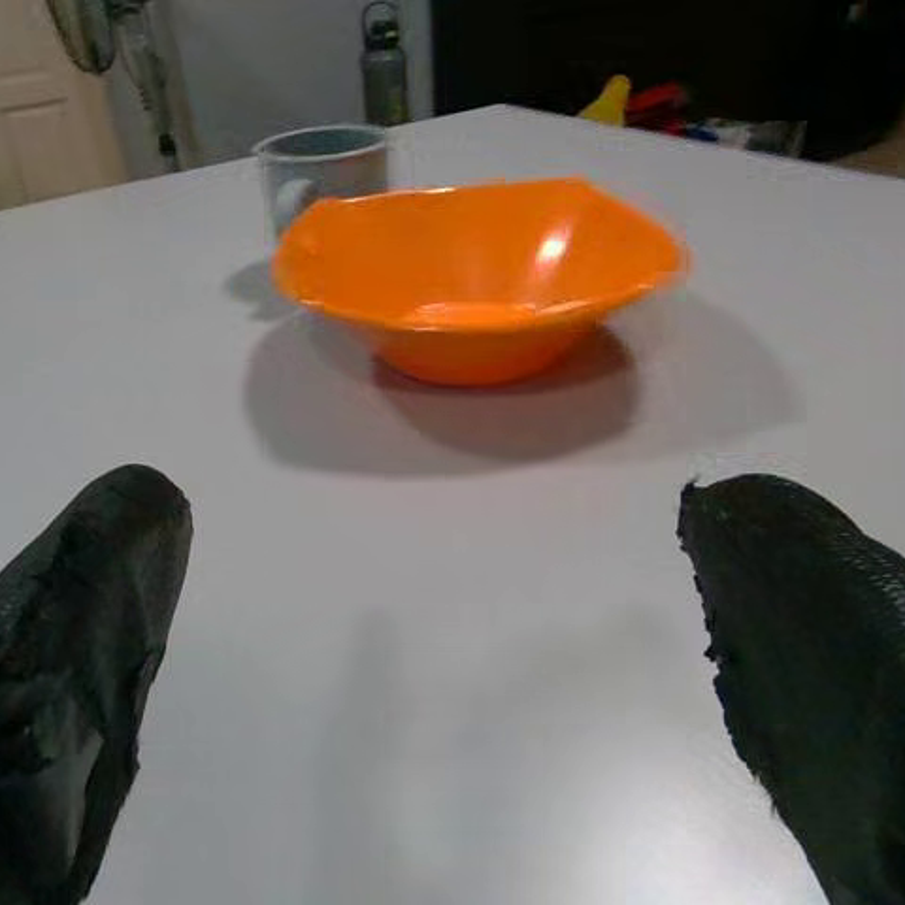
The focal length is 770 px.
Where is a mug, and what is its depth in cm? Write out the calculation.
Location: (323, 161)
Edge pixels: (264, 189), (387, 158)
Size in the image = √((387 − 264)² + (189 − 158)²) = 127 px
True size ≈ 7.1 cm
Distance from the camera = focal length × true size ÷ size in the image = 770 × 7.1 ÷ 127 = 43.0 cm
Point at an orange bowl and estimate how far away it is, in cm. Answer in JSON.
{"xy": [470, 283], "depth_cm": 40.9}
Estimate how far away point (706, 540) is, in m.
0.093
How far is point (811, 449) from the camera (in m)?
0.289
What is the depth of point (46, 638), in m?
0.064
